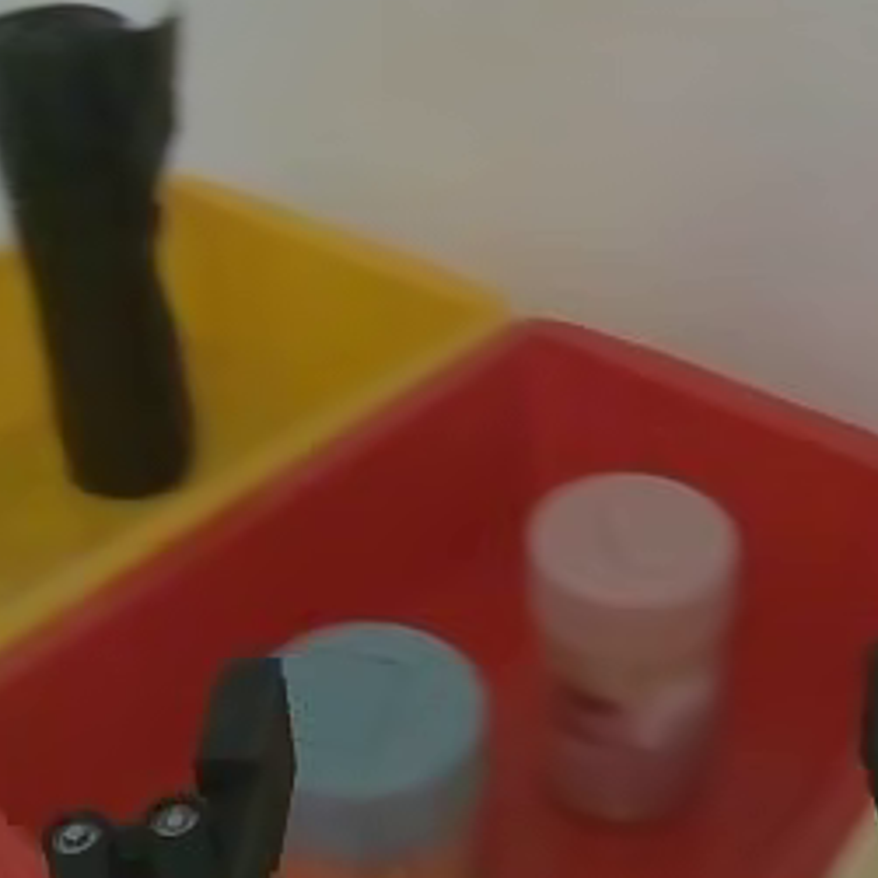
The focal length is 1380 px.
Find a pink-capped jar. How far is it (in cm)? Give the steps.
Pixel: (631, 554)
Edge pixels: (634, 473), (634, 820)
Size in pixels = 820 - 473 = 347 px
Real size ≈ 8.6 cm
Depth = focal length × real size / size in pixels = 1380 × 8.6 / 347 = 34.2 cm
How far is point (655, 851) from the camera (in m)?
0.342
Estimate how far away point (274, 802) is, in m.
0.156
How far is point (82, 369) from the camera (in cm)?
43.4
